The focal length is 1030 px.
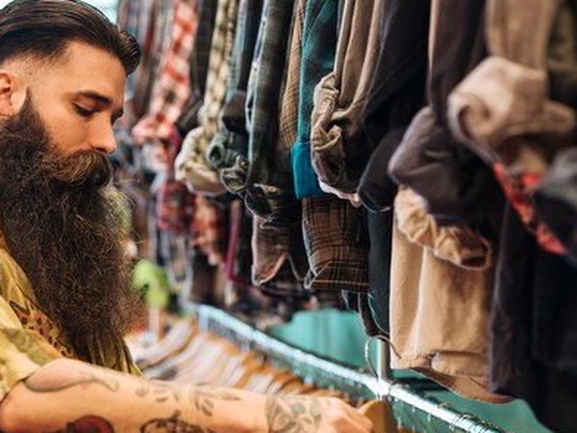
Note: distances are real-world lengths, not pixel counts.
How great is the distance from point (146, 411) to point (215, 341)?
239cm

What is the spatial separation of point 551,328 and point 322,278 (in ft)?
1.95

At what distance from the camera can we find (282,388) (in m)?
2.67

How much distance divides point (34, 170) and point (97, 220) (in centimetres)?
18

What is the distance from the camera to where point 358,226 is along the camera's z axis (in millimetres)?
1624

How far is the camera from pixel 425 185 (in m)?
1.07

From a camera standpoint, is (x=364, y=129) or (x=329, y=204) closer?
(x=364, y=129)

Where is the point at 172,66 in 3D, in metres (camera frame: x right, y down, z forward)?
(-0.34, -0.44, 2.99)

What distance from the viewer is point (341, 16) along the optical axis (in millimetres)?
1513

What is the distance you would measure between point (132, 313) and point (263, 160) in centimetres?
35

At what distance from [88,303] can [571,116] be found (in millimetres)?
938

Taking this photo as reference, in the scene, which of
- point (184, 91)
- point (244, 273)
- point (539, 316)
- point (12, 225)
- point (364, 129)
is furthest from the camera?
point (184, 91)

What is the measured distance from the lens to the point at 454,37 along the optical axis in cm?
108

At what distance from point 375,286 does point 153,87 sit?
89.3 inches

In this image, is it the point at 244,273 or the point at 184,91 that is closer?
the point at 244,273

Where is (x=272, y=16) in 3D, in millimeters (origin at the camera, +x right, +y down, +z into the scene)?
(-29, -353, 1819)

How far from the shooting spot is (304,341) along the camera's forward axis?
4042 mm

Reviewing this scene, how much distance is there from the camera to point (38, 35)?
5.35 feet

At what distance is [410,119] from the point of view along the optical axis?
1239mm

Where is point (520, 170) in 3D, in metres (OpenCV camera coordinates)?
(0.21, -0.04, 0.97)

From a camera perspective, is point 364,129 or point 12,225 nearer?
point 364,129

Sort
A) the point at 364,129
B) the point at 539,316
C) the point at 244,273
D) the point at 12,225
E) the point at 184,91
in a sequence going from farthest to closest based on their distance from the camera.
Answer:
the point at 184,91 > the point at 244,273 > the point at 12,225 > the point at 364,129 > the point at 539,316

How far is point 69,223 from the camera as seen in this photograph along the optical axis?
1.67m
